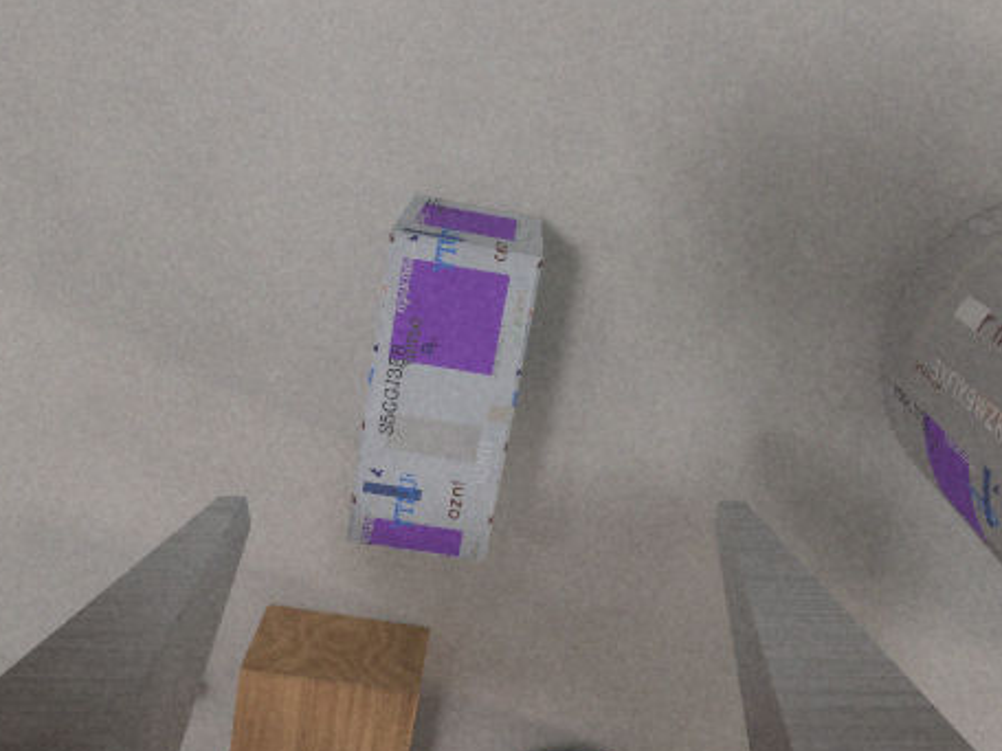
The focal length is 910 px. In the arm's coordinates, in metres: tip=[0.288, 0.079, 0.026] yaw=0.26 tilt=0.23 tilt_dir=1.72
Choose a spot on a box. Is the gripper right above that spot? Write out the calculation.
Box: pixel (444, 376)
Going straight down, the gripper lands at: (490, 439)
Error right in the image ≈ -0.008 m
Error up in the image ≈ 0.012 m
Image right, in the arm's axes = (cos(yaw), sin(yaw)) = (cos(0.26), sin(0.26)) = (0.966, 0.257)
Image up, in the arm's axes = (-sin(yaw), cos(yaw)) = (-0.257, 0.966)
Move = error right · image right + error up · image up = -0.008 · (0.966, 0.257) + 0.012 · (-0.257, 0.966) = (-0.011, 0.010) m
New position = tip + move = (0.288, 0.079) + (-0.011, 0.010) = (0.277, 0.089) m
Length of the move = √((-0.011)² + 0.010²) = 0.015 m
Lined up (within 0.02 m)? 0.015 < 0.02, so yes
